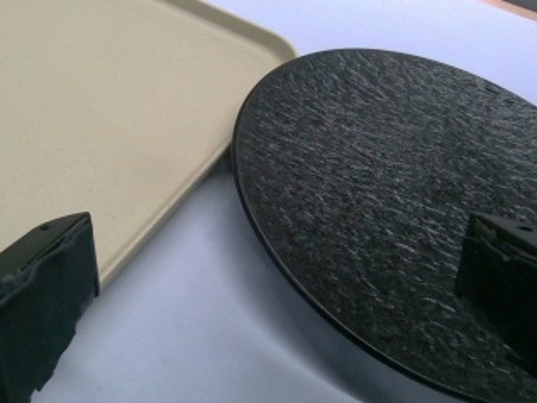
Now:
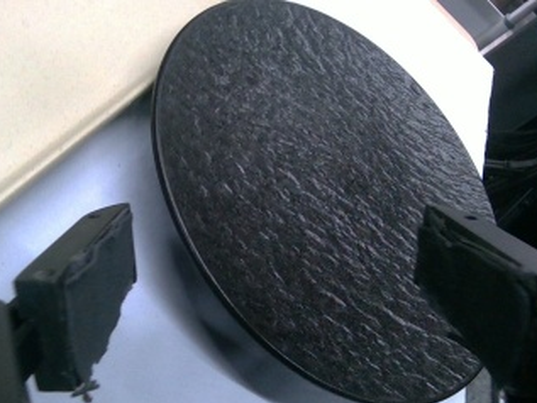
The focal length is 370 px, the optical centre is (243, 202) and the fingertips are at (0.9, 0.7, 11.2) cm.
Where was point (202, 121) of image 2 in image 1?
[277, 163]
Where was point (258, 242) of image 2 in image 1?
[347, 258]
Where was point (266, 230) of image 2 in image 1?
[353, 247]
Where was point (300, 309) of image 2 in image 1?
[402, 315]
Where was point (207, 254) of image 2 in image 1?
[297, 270]
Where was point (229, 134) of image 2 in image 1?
[303, 170]
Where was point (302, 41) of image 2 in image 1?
[358, 78]
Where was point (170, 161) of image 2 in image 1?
[253, 199]
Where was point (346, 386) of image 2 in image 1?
[467, 389]
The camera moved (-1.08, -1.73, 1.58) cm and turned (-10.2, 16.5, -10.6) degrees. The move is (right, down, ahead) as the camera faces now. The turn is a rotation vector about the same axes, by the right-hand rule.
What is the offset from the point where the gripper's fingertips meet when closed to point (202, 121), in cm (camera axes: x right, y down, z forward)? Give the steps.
Match in image 1: (277, 163)
Lens distortion: small
With the camera's turn undone = (277, 163) rotated by (10.2, -16.5, 10.6) degrees = (182, 91)
Shift in y = 91 - 121 = -30 px
Pixels from centre = 91 - 202 = -111 px
Depth = (focal length * move down - pixels from centre * move ahead) / shift = (370 * (-1.73) - (-111) * 1.58) / (-30) = (-640.1 - (-175.38)) / (-30) = -464.72 / (-30) = 15.5 cm
Right of the camera = (x - centre x) * depth / focal length = (202 - 243) * 15.5 / 370 = -1.7 cm
Down from the camera = (y - centre y) * depth / focal length = (121 - 202) * 15.5 / 370 = -3.4 cm
From the fingertips = (right, down, depth) - fingertips = (-1.7, -3.4, 15.5) - (0.9, 0.7, 11.2) = (-2.6, -4.1, 4.3) cm
Would the fingertips close on that exact spot? no
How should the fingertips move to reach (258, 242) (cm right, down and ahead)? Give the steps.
Match in image 1: (347, 258)
Lens distortion: small
With the camera's turn undone = (347, 258) rotated by (10.2, -16.5, 10.6) degrees = (232, 199)
Shift in y = 199 - 242 = -43 px
Pixels from centre = 199 - 202 = -3 px
Depth = (focal length * move down - pixels from centre * move ahead) / shift = (370 * (-1.73) - (-3) * 1.58) / (-43) = (-640.1 - (-4.74)) / (-43) = -635.36 / (-43) = 14.8 cm
Right of the camera = (x - centre x) * depth / focal length = (258 - 243) * 14.8 / 370 = 0.6 cm
Down from the camera = (y - centre y) * depth / focal length = (242 - 202) * 14.8 / 370 = 1.6 cm
From the fingertips = (right, down, depth) - fingertips = (0.6, 1.6, 14.8) - (0.9, 0.7, 11.2) = (-0.3, 0.9, 3.6) cm
Would the fingertips close on that exact spot? no
